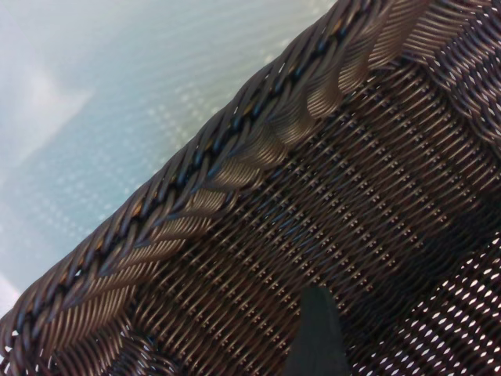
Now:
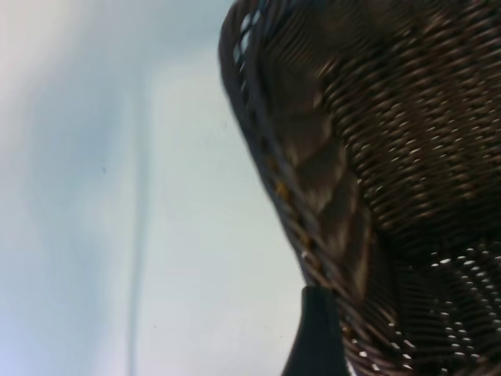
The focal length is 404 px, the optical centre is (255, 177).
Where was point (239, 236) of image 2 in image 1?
out of view
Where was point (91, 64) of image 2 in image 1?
out of view
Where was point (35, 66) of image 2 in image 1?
out of view
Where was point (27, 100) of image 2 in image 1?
out of view
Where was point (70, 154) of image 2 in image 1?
out of view
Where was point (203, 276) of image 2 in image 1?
out of view
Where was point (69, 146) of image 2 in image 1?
out of view
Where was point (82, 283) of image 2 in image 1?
out of view
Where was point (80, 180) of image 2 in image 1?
out of view
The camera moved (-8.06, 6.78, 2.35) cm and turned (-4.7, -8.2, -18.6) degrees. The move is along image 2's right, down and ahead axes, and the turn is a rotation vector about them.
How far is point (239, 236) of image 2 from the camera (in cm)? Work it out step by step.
In image 1: out of view, so can't triangulate
Depth ≈ 29.1 cm
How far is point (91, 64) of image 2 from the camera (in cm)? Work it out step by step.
In image 1: out of view, so can't triangulate
Depth ≈ 27.9 cm
